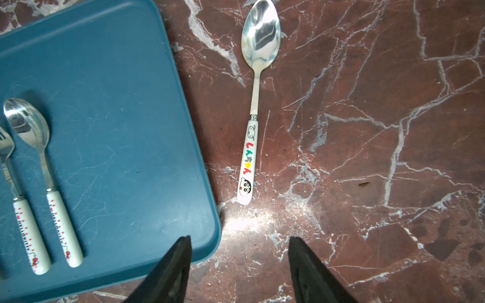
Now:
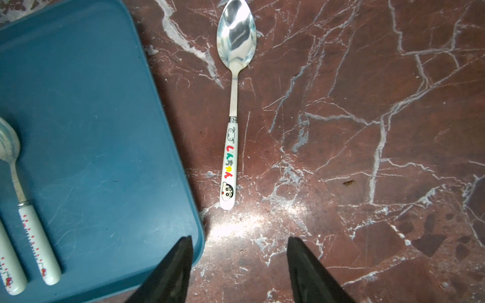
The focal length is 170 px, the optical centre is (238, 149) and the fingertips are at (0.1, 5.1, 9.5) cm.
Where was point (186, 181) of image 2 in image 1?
[206, 175]
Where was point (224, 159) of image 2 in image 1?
[243, 155]
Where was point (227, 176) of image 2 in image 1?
[245, 172]
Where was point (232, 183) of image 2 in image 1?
[250, 179]
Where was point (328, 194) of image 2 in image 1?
[343, 194]
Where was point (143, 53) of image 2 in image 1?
[170, 50]
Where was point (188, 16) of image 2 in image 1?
[213, 15]
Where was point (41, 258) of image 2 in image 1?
[66, 241]
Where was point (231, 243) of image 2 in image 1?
[245, 237]
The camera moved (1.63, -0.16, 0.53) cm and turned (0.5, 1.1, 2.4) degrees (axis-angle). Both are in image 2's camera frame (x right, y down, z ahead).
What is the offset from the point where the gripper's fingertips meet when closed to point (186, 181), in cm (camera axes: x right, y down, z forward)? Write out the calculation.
Same point in image 1: (206, 175)
Lens distortion: small
Without the rotation = (206, 175) rotated by (-0.5, -1.1, -2.4) degrees = (204, 178)
Parallax in x = 204 − 186 = 18 px
Pixels from centre = 204 − 238 = -34 px
Depth = (focal length × move right − pixels from centre × move ahead) / parallax = (170 × 1.63 − (-34) × 0.53) / 18 = (277.1 − (-18.02)) / 18 = 295.12 / 18 = 16.4 cm
Right of the camera ≈ -5.1 cm
Down from the camera ≈ 2.9 cm
Offset = (right, down, depth) − fingertips = (-5.1, 2.9, 16.4) − (0.1, 5.1, 9.5) = (-5.2, -2.2, 6.9) cm
Would closing now pinch that exact spot? no
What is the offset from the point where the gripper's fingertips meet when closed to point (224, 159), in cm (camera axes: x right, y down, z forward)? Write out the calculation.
Same point in image 1: (243, 155)
Lens distortion: small
Without the rotation = (243, 155) rotated by (-0.5, -1.1, -2.4) degrees = (240, 156)
Parallax in x = 240 − 224 = 16 px
Pixels from centre = 240 − 238 = 2 px
Depth = (focal length × move right − pixels from centre × move ahead) / parallax = (170 × 1.63 − 2 × 0.53) / 16 = (277.1 − 1.06) / 16 = 276.04 / 16 = 17.3 cm
Right of the camera = (x − centre x) × depth / focal length = (224 − 238) × 17.3 / 170 = -1.4 cm
Down from the camera = (y − centre y) × depth / focal length = (159 − 149) × 17.3 / 170 = 1.0 cm
Offset = (right, down, depth) − fingertips = (-1.4, 1.0, 17.3) − (0.1, 5.1, 9.5) = (-1.5, -4.1, 7.8) cm
Would closing now pinch that exact spot? no
